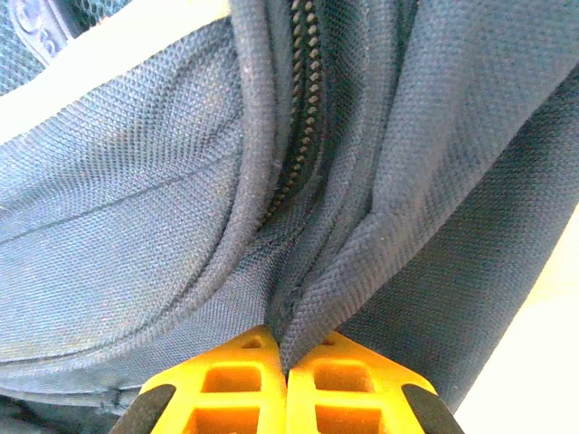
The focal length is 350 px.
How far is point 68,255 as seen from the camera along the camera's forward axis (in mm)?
93

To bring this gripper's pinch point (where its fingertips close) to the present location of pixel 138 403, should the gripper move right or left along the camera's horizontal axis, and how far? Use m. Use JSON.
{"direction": "left", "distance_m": 0.026}

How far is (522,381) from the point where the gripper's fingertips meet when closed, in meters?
0.068

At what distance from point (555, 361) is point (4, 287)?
16.0cm

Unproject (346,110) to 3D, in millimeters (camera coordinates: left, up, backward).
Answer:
(-11, 20, -67)

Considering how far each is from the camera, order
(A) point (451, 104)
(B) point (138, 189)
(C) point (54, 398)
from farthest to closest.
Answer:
(C) point (54, 398), (B) point (138, 189), (A) point (451, 104)

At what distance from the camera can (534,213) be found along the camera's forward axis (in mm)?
77

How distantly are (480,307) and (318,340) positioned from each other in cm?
4.5

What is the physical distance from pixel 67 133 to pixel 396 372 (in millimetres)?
84

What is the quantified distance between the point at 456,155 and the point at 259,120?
0.037m

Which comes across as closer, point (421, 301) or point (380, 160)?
point (380, 160)

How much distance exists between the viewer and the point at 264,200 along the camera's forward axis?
0.076 meters

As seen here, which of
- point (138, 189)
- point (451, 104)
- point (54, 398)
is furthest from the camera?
point (54, 398)

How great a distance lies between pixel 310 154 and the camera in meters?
0.077

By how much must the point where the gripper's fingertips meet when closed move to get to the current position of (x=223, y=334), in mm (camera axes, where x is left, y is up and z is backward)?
(21, 1, -10)

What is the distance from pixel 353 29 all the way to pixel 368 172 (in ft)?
0.083

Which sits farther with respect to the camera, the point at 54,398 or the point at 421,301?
the point at 54,398

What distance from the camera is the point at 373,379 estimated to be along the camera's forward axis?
6.6cm

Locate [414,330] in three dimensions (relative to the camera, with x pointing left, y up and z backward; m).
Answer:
(-0.033, -0.031, -0.094)

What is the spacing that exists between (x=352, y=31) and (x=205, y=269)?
0.059 metres

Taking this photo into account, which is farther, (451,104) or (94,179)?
(94,179)

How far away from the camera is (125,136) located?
7.3 centimetres

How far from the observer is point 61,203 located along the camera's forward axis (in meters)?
0.087

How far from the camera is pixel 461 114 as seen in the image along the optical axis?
0.199 ft

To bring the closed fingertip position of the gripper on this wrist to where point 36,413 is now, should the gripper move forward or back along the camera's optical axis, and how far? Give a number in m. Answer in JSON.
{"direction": "forward", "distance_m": 0.066}

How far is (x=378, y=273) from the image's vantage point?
0.225ft

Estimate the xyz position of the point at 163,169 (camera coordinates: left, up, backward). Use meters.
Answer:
(0.028, 0.010, -0.077)
